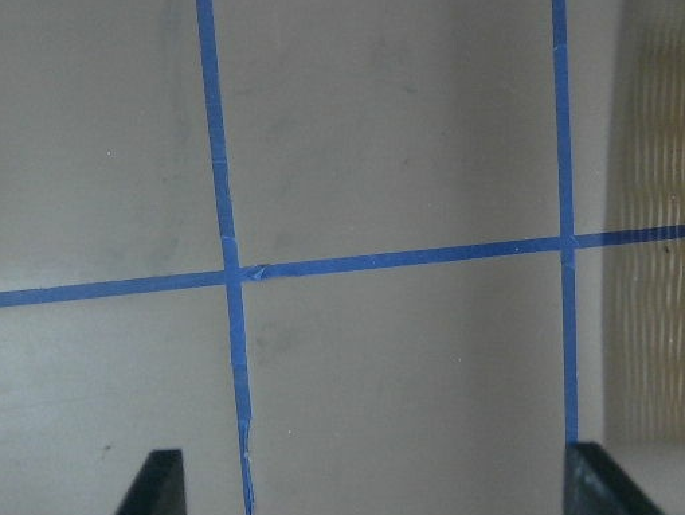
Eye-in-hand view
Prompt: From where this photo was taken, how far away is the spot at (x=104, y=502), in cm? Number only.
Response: 42.9

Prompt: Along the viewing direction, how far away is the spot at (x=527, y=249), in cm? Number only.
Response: 44.7

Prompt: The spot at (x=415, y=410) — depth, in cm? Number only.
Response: 45.3

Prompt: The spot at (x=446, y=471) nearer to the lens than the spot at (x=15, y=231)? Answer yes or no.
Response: No.

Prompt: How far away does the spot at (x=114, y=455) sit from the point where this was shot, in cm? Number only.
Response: 42.5

